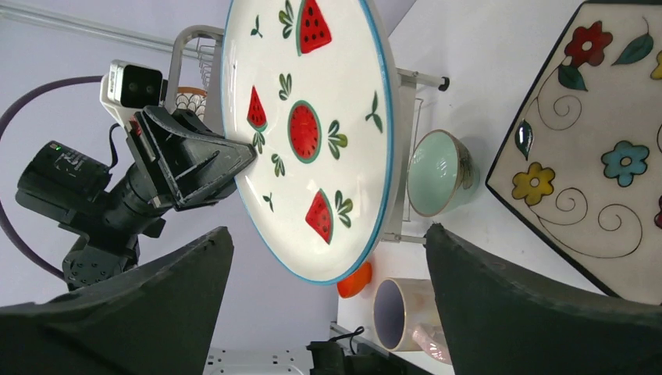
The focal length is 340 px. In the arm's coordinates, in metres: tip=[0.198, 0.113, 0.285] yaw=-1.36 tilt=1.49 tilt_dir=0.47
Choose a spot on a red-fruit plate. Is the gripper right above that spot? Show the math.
Red-fruit plate: at (309, 78)
Where the gripper would land: (372, 235)
Offset right in the picture ≈ -0.004 m
Offset up in the picture ≈ 0.087 m
Picture right, in the arm's axes = (cos(yaw), sin(yaw)) = (cos(-1.36), sin(-1.36)) = (0.209, -0.978)
Picture up, in the arm's axes = (-sin(yaw), cos(yaw)) = (0.978, 0.209)
Move = offset right × picture right + offset up × picture up = -0.004 × (0.209, -0.978) + 0.087 × (0.978, 0.209) = (0.084, 0.022) m
New position = tip + move = (0.198, 0.113) + (0.084, 0.022) = (0.282, 0.135) m
Length of the move = √(0.084² + 0.022²) = 0.087 m
Lined up (within 0.02 m)? 0.087 ≥ 0.02, so no
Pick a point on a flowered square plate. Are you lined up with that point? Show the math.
Flowered square plate: at (575, 176)
Where the gripper would land: (372, 235)
Offset right in the picture ≈ -0.060 m (as if seen from straight overhead; perspective puts the point's pixel right of the landing spot)
Offset up in the picture ≈ 0.096 m
Picture right, in the arm's axes = (cos(yaw), sin(yaw)) = (cos(-1.36), sin(-1.36)) = (0.209, -0.978)
Picture up, in the arm's axes = (-sin(yaw), cos(yaw)) = (0.978, 0.209)
Move = offset right × picture right + offset up × picture up = -0.060 × (0.209, -0.978) + 0.096 × (0.978, 0.209) = (0.081, 0.079) m
New position = tip + move = (0.198, 0.113) + (0.081, 0.079) = (0.279, 0.192) m
Length of the move = √(0.081² + 0.079²) = 0.113 m
Lined up (within 0.02 m)? 0.113 ≥ 0.02, so no
